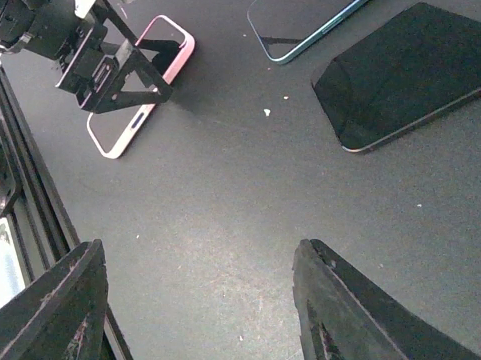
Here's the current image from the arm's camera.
<question>Would a gripper entering from the right border of the photo reach the dark glossy phone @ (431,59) sooner than one entering from the left border?</question>
<answer>Yes</answer>
<question>If the camera rolled a full turn around its lens axis, which side of the image would the dark glossy phone be on, right or left?</question>
<answer>Right</answer>
